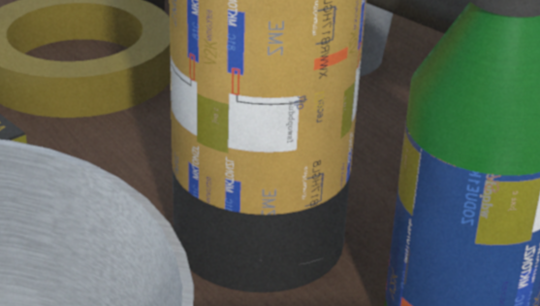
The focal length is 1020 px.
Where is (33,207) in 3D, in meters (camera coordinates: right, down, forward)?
(-0.081, 0.018, 0.347)

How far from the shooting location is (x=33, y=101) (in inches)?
21.08

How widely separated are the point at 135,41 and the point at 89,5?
0.04 metres

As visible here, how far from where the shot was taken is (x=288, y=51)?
36.6 cm

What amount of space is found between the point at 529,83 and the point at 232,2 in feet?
0.35

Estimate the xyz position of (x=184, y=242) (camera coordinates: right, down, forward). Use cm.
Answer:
(-3.6, 3.8, 43.2)

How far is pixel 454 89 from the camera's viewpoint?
0.33 metres

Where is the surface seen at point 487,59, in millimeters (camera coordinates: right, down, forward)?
(70, -30, 327)

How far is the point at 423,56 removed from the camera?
24.15 inches

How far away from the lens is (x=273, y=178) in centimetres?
39.5

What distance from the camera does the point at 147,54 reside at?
551 mm

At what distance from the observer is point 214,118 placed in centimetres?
38.6

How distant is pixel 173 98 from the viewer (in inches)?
16.02

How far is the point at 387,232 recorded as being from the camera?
0.46m
